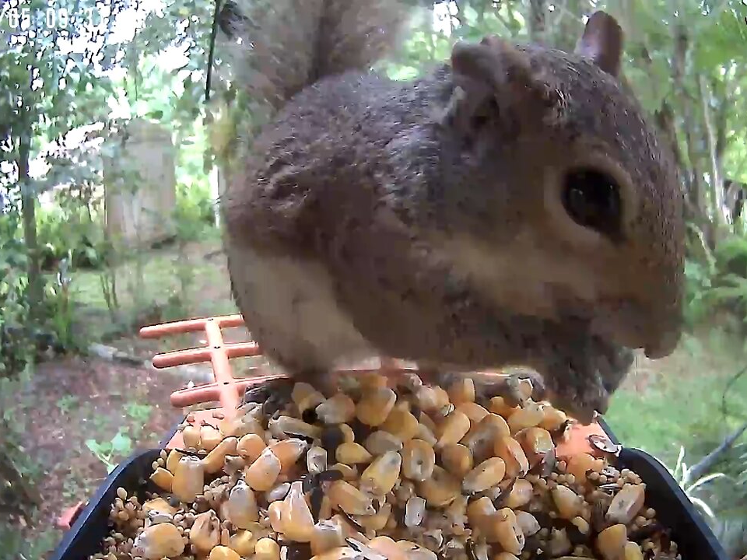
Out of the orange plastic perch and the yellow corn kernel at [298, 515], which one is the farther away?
The orange plastic perch.
